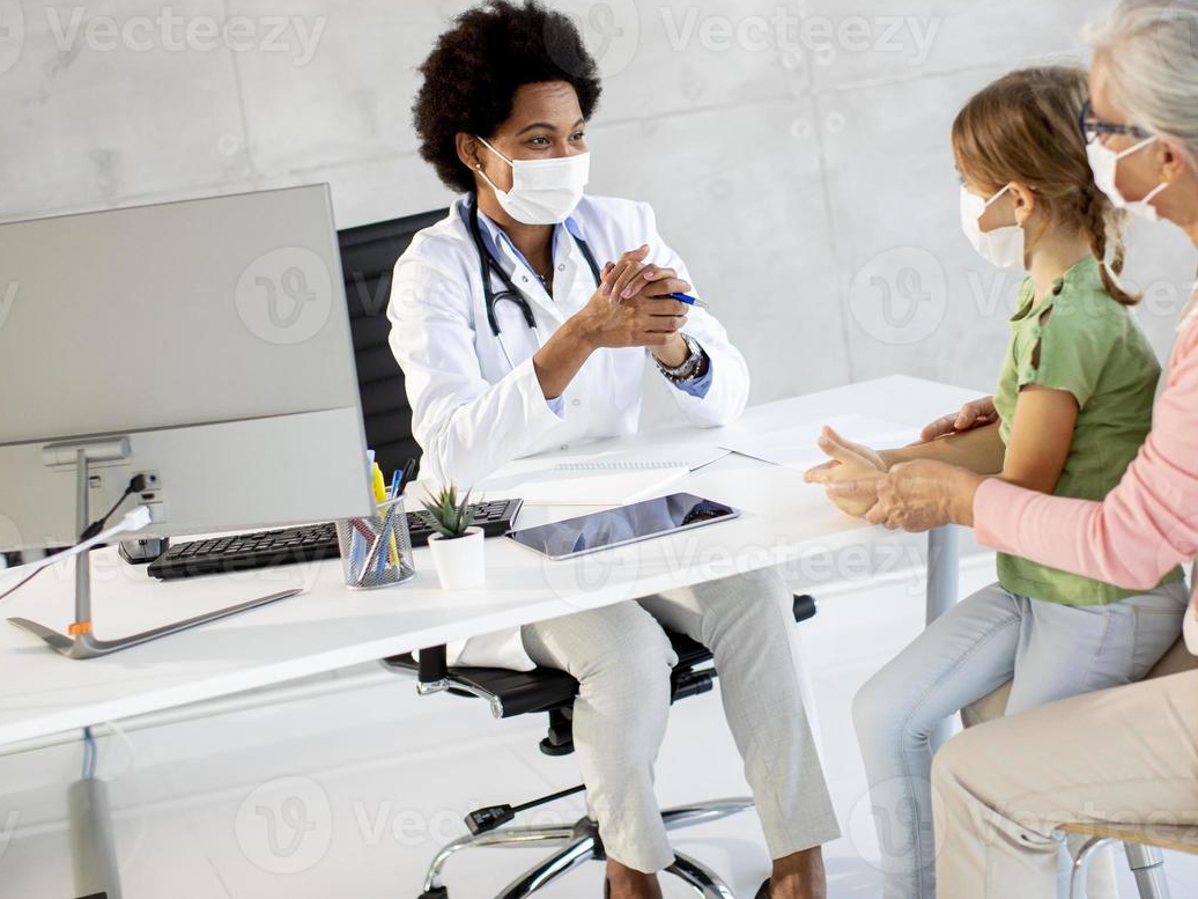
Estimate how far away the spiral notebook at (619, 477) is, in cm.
233.8
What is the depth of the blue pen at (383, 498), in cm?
189.3
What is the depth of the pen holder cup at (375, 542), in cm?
189.7
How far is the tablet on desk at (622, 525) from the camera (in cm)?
199.0
